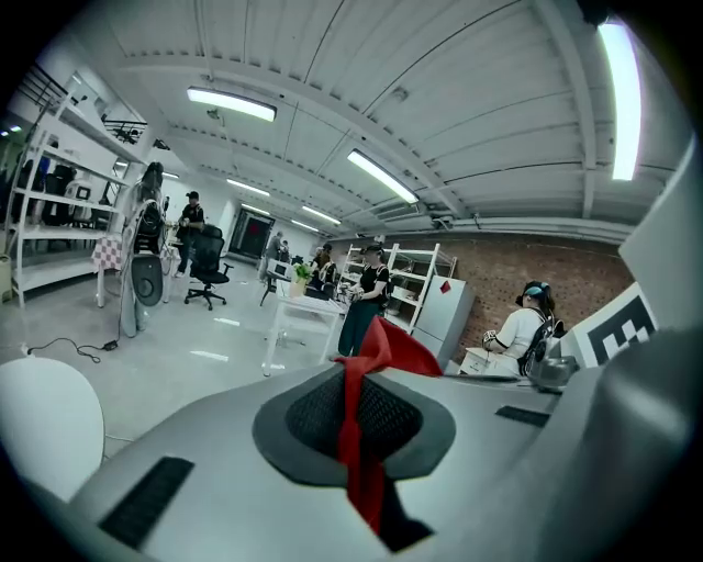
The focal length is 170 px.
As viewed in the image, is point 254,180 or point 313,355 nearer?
point 313,355

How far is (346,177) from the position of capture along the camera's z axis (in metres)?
2.751

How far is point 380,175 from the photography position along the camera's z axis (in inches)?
72.87

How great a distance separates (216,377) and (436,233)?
3788 mm

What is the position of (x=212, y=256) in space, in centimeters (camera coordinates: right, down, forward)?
(-204.4, -44.4, 213.6)

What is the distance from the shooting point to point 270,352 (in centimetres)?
125.3

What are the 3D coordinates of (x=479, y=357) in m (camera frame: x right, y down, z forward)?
(1.543, 0.835, 1.510)

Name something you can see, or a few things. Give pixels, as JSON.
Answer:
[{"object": "tablecloth", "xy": [353, 415]}]

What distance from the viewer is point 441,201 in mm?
2374

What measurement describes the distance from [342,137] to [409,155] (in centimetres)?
90.7

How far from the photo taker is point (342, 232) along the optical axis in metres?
5.534

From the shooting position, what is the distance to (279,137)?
1961mm

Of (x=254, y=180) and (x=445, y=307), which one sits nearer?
(x=445, y=307)

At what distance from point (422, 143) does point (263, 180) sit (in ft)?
12.951

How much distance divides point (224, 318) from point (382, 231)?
4.020m

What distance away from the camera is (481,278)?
2076 millimetres

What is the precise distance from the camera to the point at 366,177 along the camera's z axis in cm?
257.1

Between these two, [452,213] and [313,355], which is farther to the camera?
[452,213]
